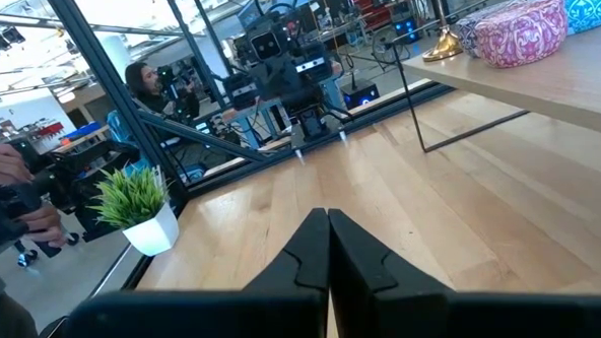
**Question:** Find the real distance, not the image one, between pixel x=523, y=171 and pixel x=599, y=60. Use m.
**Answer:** 0.195 m

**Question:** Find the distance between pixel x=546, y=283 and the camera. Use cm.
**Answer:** 25.4 cm

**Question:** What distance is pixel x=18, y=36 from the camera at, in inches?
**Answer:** 119.6 in

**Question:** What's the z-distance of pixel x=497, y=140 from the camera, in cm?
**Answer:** 46.7 cm

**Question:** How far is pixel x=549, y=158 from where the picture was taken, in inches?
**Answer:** 15.1 in

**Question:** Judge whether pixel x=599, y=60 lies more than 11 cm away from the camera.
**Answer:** Yes

